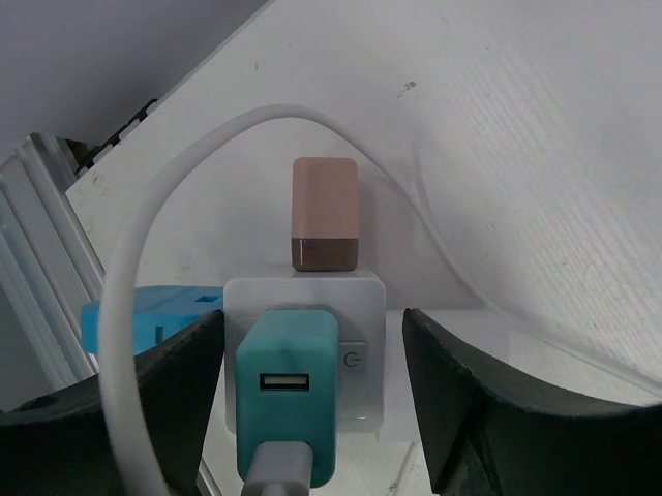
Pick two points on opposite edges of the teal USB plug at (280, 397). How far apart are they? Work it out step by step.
Real span: about 2.6 cm
Endpoints: (236, 397), (337, 398)
Apparent span = sqrt((337 - 236)^2 + (398 - 397)^2) = 101 px
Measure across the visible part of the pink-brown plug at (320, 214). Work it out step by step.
Real span: about 2.6 cm
Endpoints: (292, 214), (359, 214)
Apparent span = 359 - 292 = 67 px
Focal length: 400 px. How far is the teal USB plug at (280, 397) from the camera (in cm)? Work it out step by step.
Depth = focal length * real span / apparent span = 400 * 2.6 / 101 = 10.3 cm
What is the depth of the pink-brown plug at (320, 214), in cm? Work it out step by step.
Depth = focal length * real span / apparent span = 400 * 2.6 / 67 = 15.5 cm
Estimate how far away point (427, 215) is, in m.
0.20
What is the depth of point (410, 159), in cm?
20.2
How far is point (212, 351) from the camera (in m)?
0.13
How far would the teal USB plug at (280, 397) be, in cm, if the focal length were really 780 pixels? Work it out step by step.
Depth = focal length * real span / apparent span = 780 * 2.6 / 101 = 20.1 cm
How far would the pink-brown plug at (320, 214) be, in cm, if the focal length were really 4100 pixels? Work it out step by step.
Depth = focal length * real span / apparent span = 4100 * 2.6 / 67 = 159.1 cm
